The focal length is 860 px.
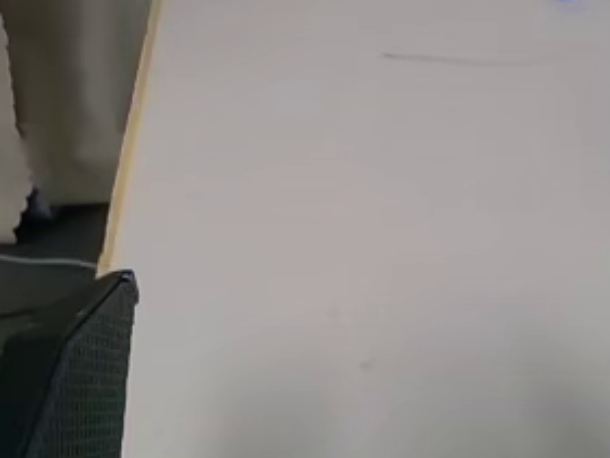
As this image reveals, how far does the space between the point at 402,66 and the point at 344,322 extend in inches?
5.58

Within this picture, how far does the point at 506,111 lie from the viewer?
328 millimetres

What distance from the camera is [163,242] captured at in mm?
279

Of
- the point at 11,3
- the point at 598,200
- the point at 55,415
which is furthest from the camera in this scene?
the point at 11,3

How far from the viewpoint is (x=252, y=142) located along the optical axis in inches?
12.51

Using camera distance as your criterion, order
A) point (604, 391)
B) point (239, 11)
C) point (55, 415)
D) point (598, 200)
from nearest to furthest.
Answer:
point (55, 415), point (604, 391), point (598, 200), point (239, 11)

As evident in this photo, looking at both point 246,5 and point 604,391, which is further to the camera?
point 246,5

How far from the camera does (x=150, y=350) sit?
24.5 cm

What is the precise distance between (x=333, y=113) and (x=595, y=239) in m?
0.11

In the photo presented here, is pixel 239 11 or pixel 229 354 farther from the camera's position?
pixel 239 11

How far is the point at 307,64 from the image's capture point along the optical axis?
14.07 inches

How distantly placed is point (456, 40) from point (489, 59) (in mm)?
20

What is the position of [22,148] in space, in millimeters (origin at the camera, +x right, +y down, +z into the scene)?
(-428, -122, 1303)

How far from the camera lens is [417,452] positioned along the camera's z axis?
0.717ft

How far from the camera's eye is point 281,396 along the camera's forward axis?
233 millimetres

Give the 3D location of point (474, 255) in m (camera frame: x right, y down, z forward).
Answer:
(0.054, 0.008, 0.271)

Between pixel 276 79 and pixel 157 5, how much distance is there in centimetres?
8.9

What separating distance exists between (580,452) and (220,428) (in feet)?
0.31

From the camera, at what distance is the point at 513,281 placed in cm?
26.2

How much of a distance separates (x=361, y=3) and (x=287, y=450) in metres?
0.24

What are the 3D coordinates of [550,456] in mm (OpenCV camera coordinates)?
(63, 59, 216)

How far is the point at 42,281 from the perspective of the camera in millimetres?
1334
